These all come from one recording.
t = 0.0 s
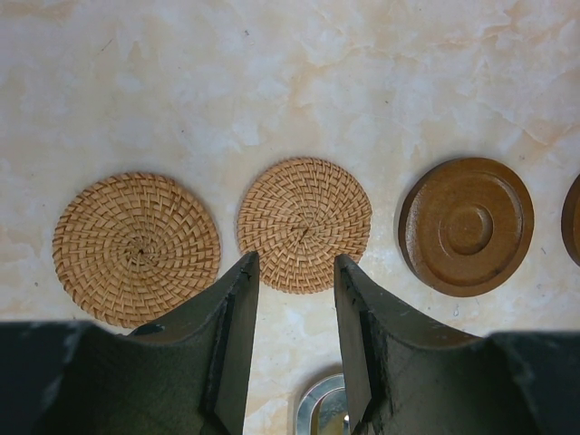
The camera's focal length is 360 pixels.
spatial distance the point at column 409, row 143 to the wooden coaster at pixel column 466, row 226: 8 centimeters
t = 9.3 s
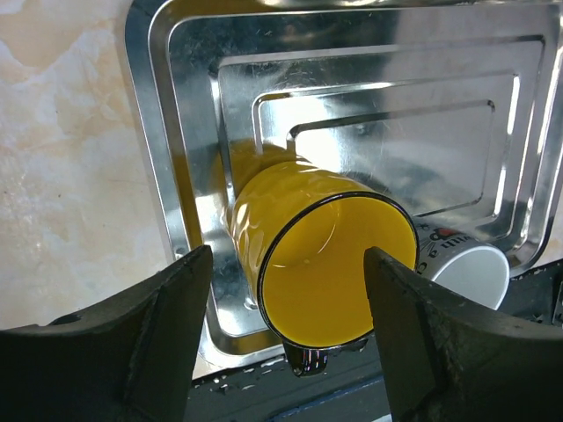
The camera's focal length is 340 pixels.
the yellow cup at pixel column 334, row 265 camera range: 23 centimeters
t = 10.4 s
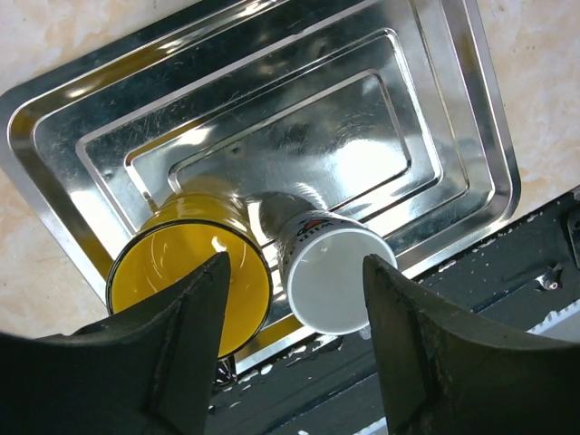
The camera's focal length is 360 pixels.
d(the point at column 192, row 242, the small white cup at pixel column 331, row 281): 10 centimeters
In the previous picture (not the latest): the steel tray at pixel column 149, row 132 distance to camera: 19 centimeters
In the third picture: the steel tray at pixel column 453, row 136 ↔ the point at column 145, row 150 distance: 24 centimeters
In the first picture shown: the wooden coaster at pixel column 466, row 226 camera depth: 28 centimeters
